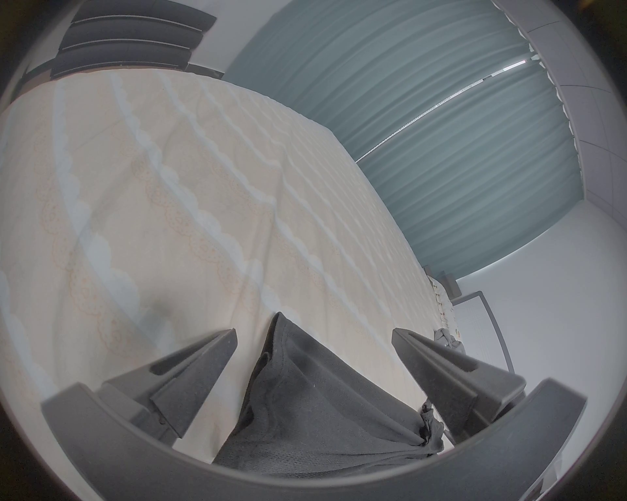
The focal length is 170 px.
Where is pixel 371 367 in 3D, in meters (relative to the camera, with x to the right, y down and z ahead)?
(0.079, 0.159, 0.195)

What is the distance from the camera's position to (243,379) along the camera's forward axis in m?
0.09

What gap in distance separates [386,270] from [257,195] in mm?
373

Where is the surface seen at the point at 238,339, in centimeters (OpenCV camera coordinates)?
(-5.1, 6.1, 10.2)

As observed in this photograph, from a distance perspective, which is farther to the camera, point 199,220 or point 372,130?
point 372,130

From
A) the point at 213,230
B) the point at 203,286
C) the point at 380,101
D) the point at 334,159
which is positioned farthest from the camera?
the point at 380,101

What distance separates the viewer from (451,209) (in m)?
1.27

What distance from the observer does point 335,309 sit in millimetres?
195

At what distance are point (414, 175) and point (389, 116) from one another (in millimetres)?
528

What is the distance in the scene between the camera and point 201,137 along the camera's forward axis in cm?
15.4

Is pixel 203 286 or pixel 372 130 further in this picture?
pixel 372 130

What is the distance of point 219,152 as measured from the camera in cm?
16.7

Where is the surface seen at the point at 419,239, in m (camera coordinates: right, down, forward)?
(1.077, -0.114, 1.541)

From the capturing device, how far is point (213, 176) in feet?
0.48

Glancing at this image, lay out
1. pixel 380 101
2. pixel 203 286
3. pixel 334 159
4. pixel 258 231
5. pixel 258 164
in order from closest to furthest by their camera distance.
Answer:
pixel 203 286, pixel 258 231, pixel 258 164, pixel 334 159, pixel 380 101

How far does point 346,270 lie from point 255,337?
0.18 meters

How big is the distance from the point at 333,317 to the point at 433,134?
1.59 meters

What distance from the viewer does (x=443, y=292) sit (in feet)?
3.97

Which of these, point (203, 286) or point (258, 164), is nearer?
point (203, 286)

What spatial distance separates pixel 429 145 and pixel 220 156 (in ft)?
5.12

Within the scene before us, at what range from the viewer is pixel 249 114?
26.4cm

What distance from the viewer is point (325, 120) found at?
1227 millimetres

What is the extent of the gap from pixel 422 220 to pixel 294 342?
1713mm
